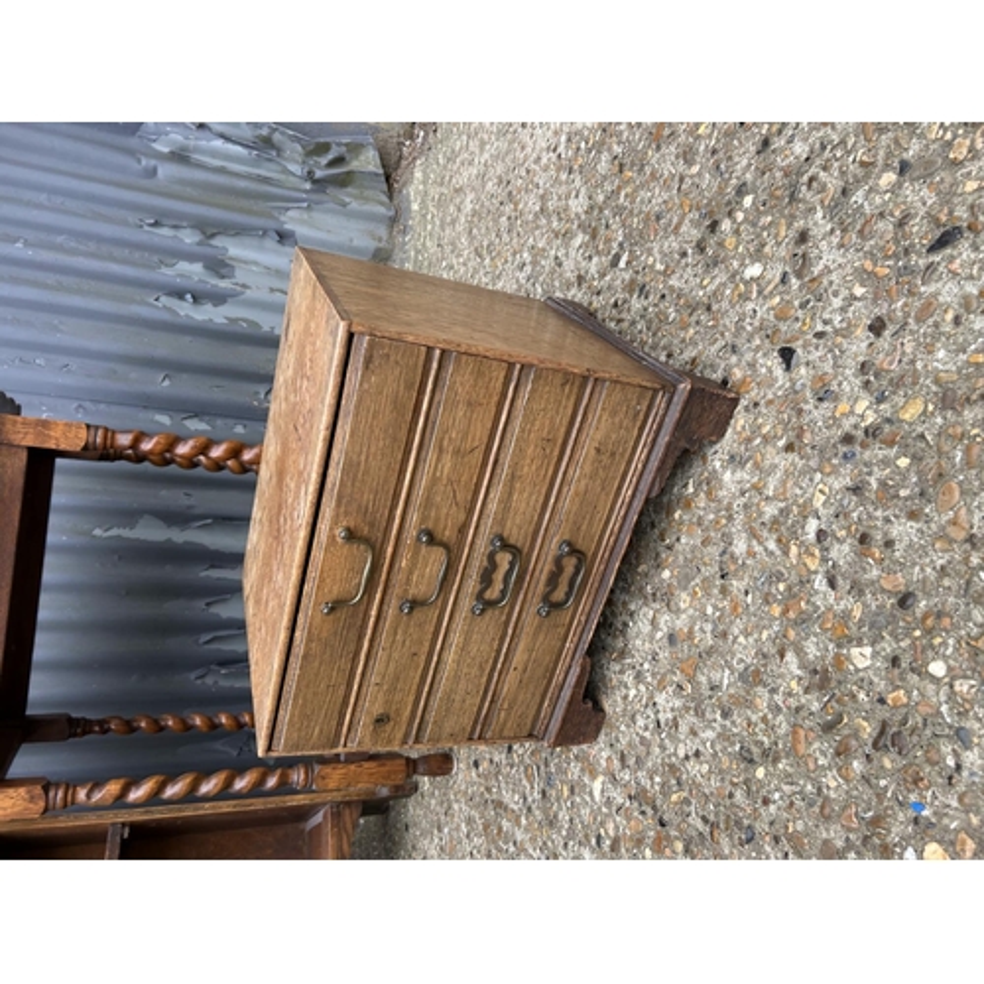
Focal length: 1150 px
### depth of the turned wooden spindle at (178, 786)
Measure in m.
1.57 m

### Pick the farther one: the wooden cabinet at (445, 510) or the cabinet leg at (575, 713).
the cabinet leg

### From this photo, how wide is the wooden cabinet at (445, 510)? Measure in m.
0.52 m

